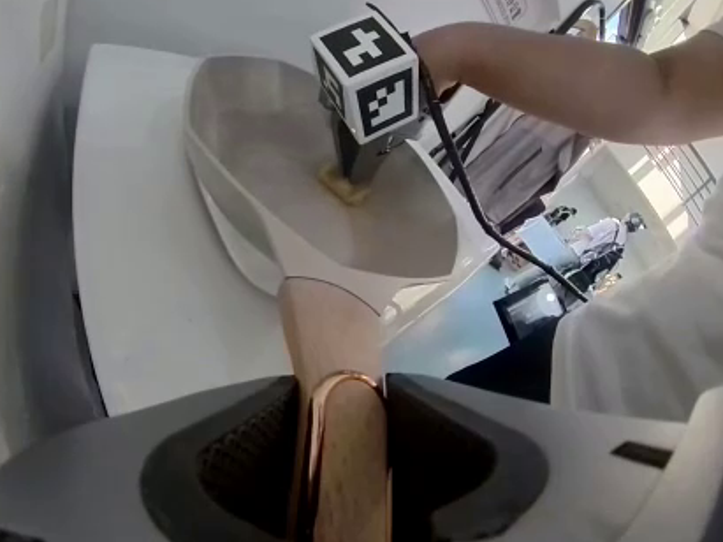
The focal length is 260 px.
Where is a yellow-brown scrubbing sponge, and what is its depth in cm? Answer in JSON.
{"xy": [352, 196], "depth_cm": 35.0}
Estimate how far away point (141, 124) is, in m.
0.196
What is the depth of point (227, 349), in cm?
15.6
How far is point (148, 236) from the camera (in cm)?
15.8
